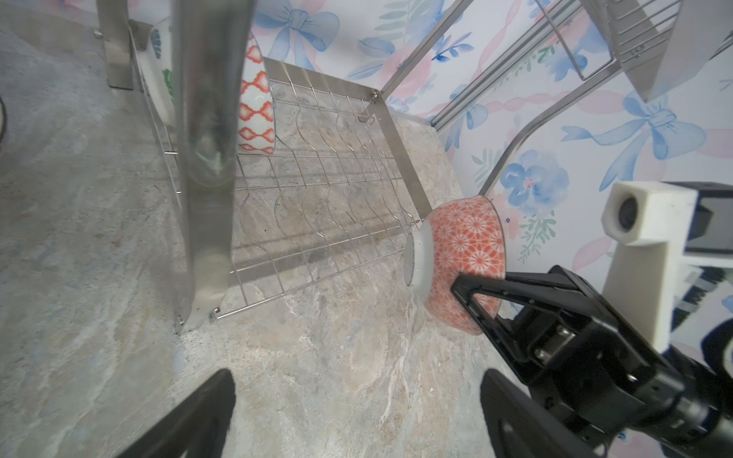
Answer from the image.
Prompt: Sideways, where's the red bowl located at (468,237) compared to the fingertips? No need to be exact.
Response: Right: 3 in

